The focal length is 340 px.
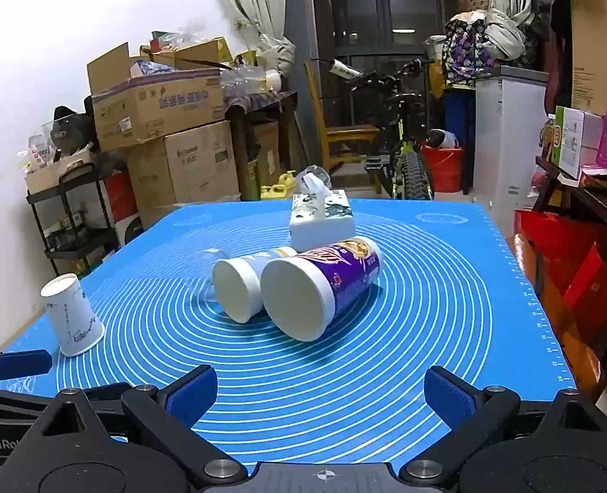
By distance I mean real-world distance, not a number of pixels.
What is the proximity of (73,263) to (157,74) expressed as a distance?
2.833 feet

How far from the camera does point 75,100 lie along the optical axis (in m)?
1.255

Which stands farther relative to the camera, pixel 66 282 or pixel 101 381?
pixel 66 282

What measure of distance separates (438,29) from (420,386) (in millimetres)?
3295

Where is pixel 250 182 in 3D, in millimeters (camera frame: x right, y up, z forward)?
(-257, 313, 1638)

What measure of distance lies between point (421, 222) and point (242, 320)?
0.356 metres

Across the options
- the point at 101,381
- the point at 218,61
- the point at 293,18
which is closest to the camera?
the point at 101,381

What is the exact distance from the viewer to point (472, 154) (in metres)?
1.920

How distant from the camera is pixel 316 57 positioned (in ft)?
7.591

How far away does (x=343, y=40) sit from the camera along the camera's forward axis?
9.166 feet

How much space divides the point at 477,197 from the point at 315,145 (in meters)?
1.165

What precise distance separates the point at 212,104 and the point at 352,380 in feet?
4.280

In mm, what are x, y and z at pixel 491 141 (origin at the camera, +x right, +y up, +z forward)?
(901, 545, 1449)

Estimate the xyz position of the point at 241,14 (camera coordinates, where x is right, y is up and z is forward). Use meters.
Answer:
(-0.416, 1.508, 1.822)

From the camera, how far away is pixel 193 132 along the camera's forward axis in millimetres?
1199

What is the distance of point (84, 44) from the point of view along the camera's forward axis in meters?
1.250

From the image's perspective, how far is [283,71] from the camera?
188.1 cm

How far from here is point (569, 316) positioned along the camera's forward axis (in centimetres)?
58.9

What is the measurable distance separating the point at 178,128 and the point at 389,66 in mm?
1041

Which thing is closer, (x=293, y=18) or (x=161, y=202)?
(x=161, y=202)

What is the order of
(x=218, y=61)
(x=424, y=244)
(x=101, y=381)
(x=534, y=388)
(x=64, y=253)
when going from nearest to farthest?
1. (x=534, y=388)
2. (x=101, y=381)
3. (x=424, y=244)
4. (x=64, y=253)
5. (x=218, y=61)

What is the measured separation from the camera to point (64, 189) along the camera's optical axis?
0.983 m

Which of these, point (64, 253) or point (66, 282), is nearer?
point (66, 282)
